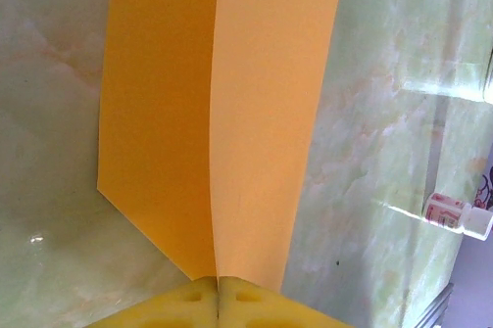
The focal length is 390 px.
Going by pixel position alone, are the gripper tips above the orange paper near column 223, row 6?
No.
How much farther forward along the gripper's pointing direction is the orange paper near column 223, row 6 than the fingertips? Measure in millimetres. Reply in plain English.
The forward offset of the orange paper from the gripper's fingertips along the tool axis is 37 mm.
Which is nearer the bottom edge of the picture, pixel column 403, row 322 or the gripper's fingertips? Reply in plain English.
Pixel column 403, row 322 is closer to the bottom edge than the gripper's fingertips.
